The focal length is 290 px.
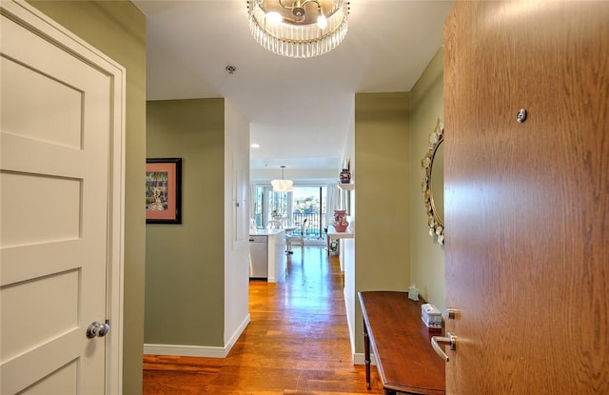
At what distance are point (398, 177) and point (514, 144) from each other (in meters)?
1.96

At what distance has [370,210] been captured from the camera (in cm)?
262

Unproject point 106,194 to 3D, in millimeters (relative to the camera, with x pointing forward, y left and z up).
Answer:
(1255, 845, 12)

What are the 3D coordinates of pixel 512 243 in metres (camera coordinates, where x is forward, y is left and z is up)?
(0.68, -0.48, -0.11)

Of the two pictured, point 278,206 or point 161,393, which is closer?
point 161,393

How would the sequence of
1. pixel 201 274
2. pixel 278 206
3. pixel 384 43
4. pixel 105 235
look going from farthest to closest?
pixel 278 206 > pixel 201 274 > pixel 384 43 > pixel 105 235

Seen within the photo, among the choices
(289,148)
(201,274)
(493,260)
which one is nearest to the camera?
(493,260)

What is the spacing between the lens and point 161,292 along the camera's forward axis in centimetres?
280

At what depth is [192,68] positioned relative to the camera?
2.12m

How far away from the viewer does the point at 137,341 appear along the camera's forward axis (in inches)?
58.4

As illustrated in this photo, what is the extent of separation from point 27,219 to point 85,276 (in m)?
0.32

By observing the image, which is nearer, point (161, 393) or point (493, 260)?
point (493, 260)

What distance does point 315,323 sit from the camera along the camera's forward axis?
348cm

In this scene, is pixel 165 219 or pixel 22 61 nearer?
pixel 22 61

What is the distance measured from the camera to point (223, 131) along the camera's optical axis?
277 centimetres

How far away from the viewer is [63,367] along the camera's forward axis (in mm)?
1064

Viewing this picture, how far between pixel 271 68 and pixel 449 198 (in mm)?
1579

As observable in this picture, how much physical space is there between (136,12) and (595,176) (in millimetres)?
1849

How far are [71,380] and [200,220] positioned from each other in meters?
1.72

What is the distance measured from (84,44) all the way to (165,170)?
176 centimetres

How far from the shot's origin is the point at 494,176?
2.45 feet

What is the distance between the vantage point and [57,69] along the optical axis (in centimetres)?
103

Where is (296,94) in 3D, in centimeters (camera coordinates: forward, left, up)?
(262, 7, 91)
